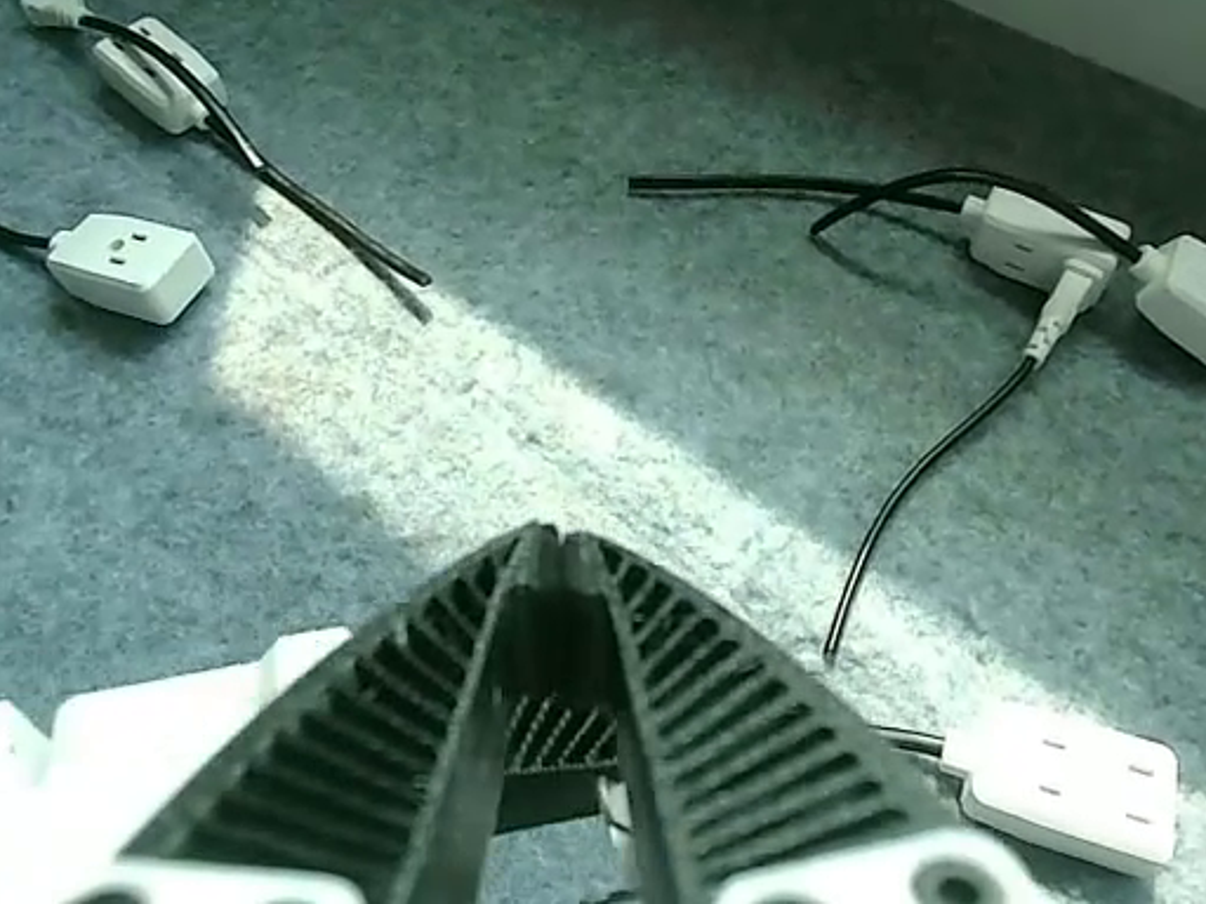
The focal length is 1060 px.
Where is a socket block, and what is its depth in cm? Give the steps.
Position in the image: (1065, 780)
Endpoints: (1043, 846), (1083, 718)
Apparent size = sqrt((1083 - 1043)^2 + (846 - 718)^2) = 134 px
Physical size ≈ 3.4 cm
Distance = focal length * physical size / apparent size = 1060 * 3.4 / 134 = 26.9 cm
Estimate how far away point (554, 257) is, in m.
0.39
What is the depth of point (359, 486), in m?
0.34
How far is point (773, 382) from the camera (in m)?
0.36
